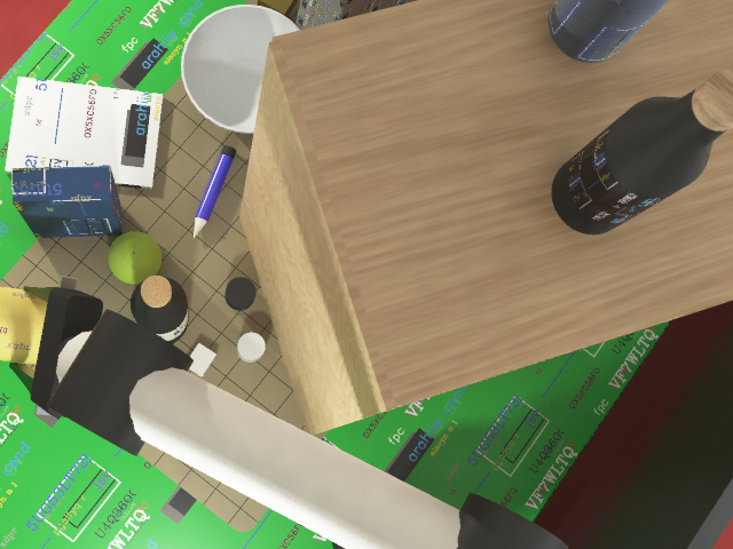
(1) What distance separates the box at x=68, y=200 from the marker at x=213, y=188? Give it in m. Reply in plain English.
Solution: That's roughly 0.23 m.
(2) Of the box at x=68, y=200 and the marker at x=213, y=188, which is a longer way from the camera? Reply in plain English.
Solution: The marker.
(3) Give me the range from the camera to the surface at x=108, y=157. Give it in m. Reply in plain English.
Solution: The depth is 1.39 m.
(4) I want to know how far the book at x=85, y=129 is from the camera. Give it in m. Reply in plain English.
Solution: Roughly 1.40 m from the viewpoint.
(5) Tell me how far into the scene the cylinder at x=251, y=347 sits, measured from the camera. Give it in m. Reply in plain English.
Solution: I'd estimate 1.36 m.
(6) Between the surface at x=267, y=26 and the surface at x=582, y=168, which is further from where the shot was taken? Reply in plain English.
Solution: It's the surface at x=267, y=26.
